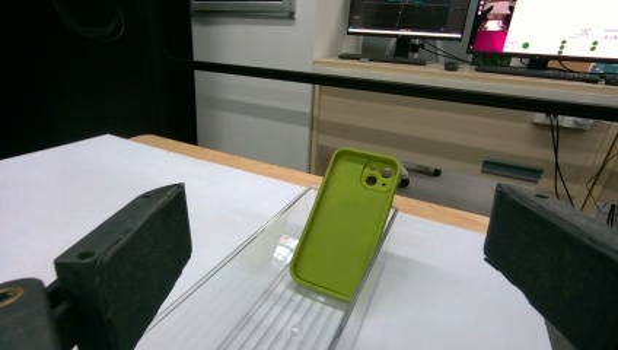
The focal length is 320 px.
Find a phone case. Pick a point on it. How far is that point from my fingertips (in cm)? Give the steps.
Where the fingertips would meet: pixel (333, 198), depth ≈ 11.2 cm
Phone case: pixel (349, 216), depth ≈ 32.5 cm
Ahead = object depth - fingertip depth = 32.5 - 11.2 = 21.3 cm
Right of the fingertips ≈ 3.4 cm
Down from the fingertips ≈ 3.4 cm
Straight-line distance = √(ahead² + right² + down²) = √(21.3² + 3.4² + 3.4²) = 21.8 cm
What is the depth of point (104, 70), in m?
1.407
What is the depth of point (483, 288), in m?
0.321
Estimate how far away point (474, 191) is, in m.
2.032
